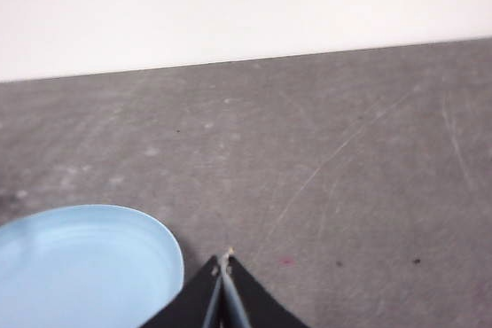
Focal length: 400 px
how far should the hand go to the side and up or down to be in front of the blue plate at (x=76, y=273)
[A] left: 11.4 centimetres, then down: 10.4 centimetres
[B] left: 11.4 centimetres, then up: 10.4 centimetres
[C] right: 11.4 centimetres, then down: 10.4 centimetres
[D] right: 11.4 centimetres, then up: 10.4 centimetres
[A] left: 11.4 centimetres, then down: 10.4 centimetres
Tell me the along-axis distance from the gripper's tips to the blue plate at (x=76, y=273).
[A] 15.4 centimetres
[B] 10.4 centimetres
[A] 15.4 centimetres
